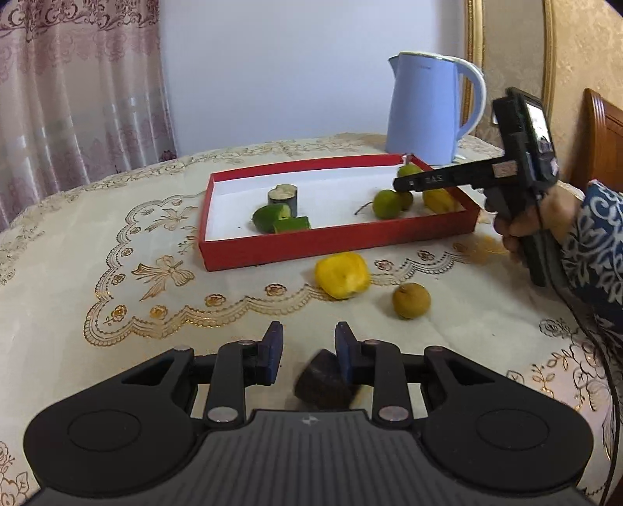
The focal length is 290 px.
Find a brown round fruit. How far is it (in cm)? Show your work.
Pixel: (410, 301)
Endpoints: (407, 282), (415, 318)
Apparent size = √((415 − 407)² + (318 − 282)²) = 37 px
Physical size ≈ 2.8 cm
Depth = focal length × physical size ÷ apparent size = 290 × 2.8 ÷ 37 = 21.9 cm
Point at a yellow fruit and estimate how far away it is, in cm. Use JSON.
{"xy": [342, 274], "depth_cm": 23.7}
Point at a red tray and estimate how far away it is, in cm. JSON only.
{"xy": [334, 239], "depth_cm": 27.7}
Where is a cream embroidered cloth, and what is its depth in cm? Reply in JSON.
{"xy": [116, 241], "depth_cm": 31.9}
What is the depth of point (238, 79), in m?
1.012
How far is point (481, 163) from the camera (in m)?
0.218
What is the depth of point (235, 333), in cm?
21.1
